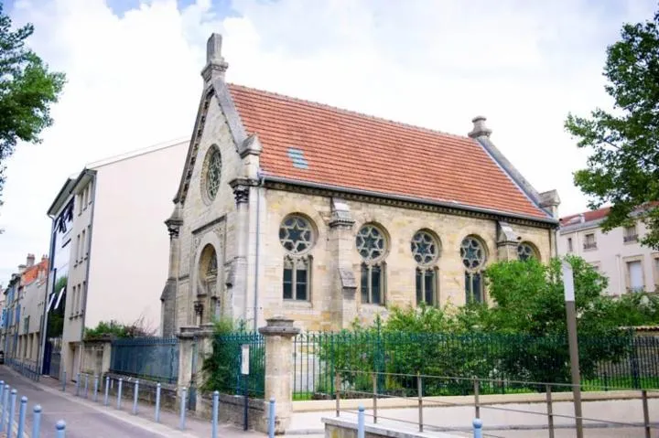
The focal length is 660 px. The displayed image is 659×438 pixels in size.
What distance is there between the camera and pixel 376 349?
49.6 ft

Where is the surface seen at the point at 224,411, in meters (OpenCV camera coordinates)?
(-2.43, 4.47, 15.17)

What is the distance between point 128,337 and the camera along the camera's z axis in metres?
26.2

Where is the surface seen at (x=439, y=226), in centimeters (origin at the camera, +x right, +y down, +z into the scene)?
(412, 27, 2450)

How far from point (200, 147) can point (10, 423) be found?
15.2 meters

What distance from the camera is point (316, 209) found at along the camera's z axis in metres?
21.7

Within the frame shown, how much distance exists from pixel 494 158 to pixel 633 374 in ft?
49.7

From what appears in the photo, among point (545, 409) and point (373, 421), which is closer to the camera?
point (373, 421)

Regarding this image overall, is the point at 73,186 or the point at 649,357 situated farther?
the point at 73,186

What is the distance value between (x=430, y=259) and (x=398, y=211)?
227 cm

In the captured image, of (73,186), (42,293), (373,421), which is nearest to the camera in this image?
(373,421)

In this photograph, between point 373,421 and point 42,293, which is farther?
point 42,293

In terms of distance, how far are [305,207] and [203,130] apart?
6.32 meters

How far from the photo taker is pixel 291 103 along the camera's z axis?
25.8 m

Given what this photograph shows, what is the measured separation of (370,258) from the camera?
22.8m

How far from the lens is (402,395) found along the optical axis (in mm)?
14898

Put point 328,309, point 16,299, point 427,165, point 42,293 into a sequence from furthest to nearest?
point 16,299, point 42,293, point 427,165, point 328,309

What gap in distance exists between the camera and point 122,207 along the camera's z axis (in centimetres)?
3241

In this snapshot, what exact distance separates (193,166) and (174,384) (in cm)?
1024

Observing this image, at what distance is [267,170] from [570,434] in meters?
11.6

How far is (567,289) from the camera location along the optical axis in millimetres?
8836

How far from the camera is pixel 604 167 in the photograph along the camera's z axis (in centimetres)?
1641

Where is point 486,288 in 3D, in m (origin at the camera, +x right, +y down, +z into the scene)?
(6.05, 2.68, 25.28)
